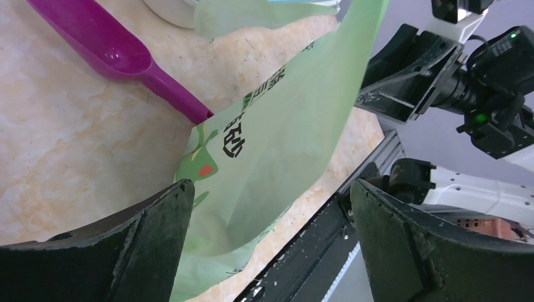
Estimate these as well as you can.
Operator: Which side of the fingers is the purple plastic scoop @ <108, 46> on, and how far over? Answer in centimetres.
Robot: 18.3 centimetres left
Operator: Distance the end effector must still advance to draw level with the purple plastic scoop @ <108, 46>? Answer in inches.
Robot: 8.0 inches
